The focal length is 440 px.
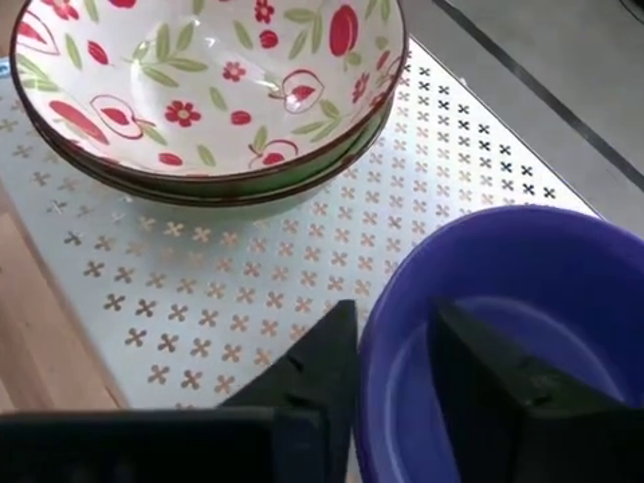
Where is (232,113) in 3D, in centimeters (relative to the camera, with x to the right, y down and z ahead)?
(-3.7, -5.3, 18.5)

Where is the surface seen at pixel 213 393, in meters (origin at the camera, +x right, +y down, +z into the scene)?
(-0.037, 0.053, 0.154)

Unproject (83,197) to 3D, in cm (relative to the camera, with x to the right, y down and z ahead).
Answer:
(-9.6, -1.8, 18.4)

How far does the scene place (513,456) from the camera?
5.9 centimetres

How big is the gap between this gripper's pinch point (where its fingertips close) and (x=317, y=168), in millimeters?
50

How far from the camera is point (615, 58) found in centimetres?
186.6

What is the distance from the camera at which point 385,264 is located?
0.610 ft

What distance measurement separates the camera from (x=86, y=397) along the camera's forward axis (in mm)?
275

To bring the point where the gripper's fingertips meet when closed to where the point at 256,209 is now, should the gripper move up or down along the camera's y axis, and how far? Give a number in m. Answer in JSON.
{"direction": "up", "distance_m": 0.029}

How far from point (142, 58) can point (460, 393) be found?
0.559ft

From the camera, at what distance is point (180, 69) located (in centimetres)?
18.5

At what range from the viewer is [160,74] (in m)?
0.181

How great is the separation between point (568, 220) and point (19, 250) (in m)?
0.341

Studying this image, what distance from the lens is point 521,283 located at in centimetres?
15.3

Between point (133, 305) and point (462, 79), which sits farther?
point (462, 79)

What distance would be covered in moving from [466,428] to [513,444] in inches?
0.74

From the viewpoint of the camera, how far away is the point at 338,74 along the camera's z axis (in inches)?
6.92

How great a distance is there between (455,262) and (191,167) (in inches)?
4.02

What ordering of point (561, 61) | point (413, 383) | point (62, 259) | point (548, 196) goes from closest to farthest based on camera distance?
point (413, 383) < point (62, 259) < point (548, 196) < point (561, 61)

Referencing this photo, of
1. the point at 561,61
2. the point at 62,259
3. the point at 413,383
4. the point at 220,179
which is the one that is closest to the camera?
the point at 220,179

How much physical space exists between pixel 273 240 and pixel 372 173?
0.060 metres

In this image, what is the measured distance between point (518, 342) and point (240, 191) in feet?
0.367

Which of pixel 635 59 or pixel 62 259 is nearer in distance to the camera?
pixel 62 259

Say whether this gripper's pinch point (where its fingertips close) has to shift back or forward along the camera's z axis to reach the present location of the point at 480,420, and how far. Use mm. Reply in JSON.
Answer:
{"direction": "back", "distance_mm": 39}

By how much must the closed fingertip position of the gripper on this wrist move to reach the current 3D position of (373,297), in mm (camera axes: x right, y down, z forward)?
(2, 4, 71)

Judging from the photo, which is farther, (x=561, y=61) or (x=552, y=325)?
(x=561, y=61)

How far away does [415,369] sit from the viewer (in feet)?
0.487
